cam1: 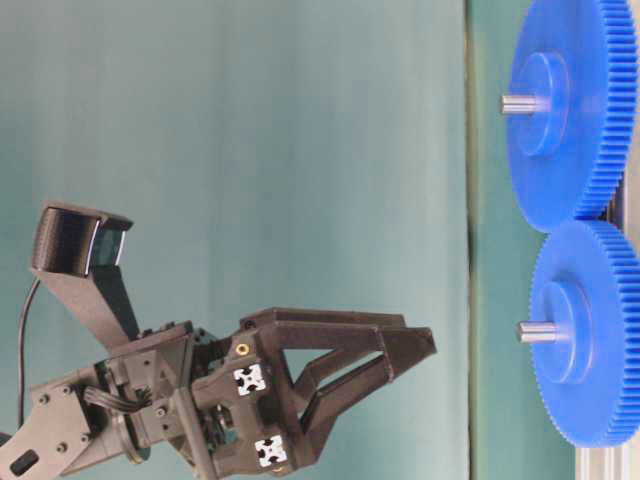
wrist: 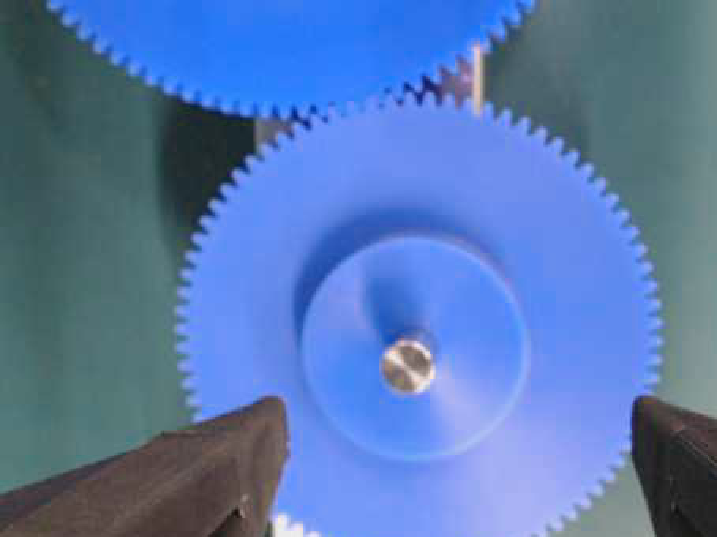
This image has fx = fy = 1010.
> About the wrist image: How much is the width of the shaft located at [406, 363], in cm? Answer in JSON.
{"estimate_cm": 1.3}
